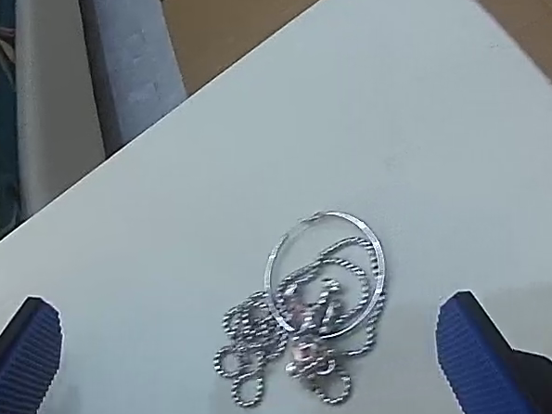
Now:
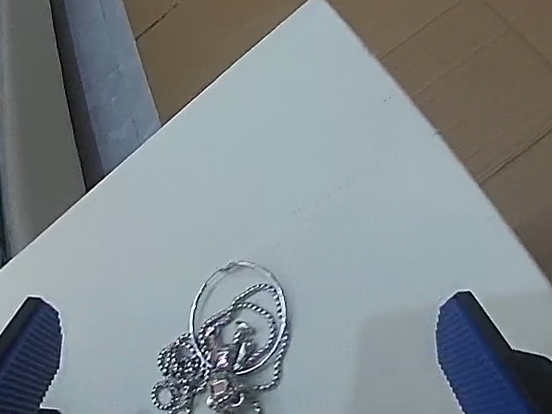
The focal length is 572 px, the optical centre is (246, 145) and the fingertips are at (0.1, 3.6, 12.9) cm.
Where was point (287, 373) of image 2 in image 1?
[382, 338]
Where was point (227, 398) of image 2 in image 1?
[314, 365]
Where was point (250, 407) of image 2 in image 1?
[338, 375]
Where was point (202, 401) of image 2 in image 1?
[279, 368]
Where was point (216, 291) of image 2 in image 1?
[298, 244]
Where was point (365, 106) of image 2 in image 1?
[468, 53]
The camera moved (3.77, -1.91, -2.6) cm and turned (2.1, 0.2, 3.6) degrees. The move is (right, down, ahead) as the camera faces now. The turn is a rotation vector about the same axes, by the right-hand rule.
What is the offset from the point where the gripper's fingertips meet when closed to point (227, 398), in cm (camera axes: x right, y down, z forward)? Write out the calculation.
Match in image 1: (314, 365)
Lens distortion: noticeable, but triangulation still works here
With the camera's turn undone = (314, 365) rotated by (-2.1, -0.2, -3.6) degrees = (328, 385)
Parallax in x = 328 − 227 = 101 px
Pixels from centre = 328 − 246 = 82 px
Depth = (focal length × move right − pixels from centre × move ahead) ÷ parallax = (572 × 3.77 − 82 × (-2.6)) ÷ 101 = (2156.44 − (-213.2)) ÷ 101 = 2369.64 ÷ 101 = 23.5 cm
Right of the camera ≈ -0.8 cm
Down from the camera ≈ 11.2 cm
Offset = (right, down, depth) − fingertips = (-0.8, 11.2, 23.5) − (0.1, 3.6, 12.9) = (-0.9, 7.6, 10.6) cm
Between the fingers? no
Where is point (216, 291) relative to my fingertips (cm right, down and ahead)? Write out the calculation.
Match in image 1: (298, 244)
Lens distortion: small
With the camera's turn undone = (298, 244) rotated by (-2.1, -0.2, -3.6) degrees = (303, 262)
Parallax in x = 303 − 216 = 87 px
Pixels from centre = 303 − 246 = 57 px
Depth = (focal length × move right − pixels from centre × move ahead) ÷ parallax = (572 × 3.77 − 57 × (-2.6)) ÷ 87 = (2156.44 − (-148.2)) ÷ 87 = 2304.64 ÷ 87 = 26.5 cm
Right of the camera = (x − centre x) × depth ÷ focal length = (216 − 246) × 26.5 ÷ 572 = -1.4 cm
Down from the camera = (y − centre y) × depth ÷ focal length = (291 − 145) × 26.5 ÷ 572 = 6.8 cm
Offset = (right, down, depth) − fingertips = (-1.4, 6.8, 26.5) − (0.1, 3.6, 12.9) = (-1.5, 3.2, 13.6) cm
Between the fingers? no
